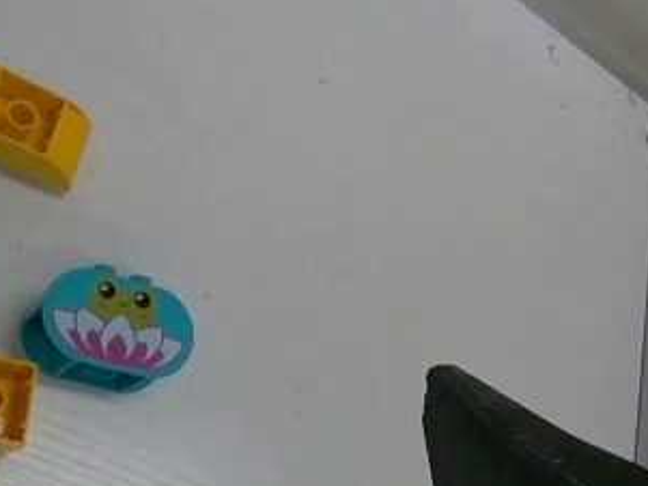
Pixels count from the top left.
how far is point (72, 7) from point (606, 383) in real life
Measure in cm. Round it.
Somewhere around 37 centimeters.
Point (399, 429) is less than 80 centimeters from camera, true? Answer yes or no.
yes
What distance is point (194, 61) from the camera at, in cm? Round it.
It's roughly 43 centimeters from the lens.
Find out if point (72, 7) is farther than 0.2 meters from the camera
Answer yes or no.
yes
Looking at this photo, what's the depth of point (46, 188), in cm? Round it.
Point (46, 188) sits about 36 centimeters away.
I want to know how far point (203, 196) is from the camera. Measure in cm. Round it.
Approximately 40 centimeters.
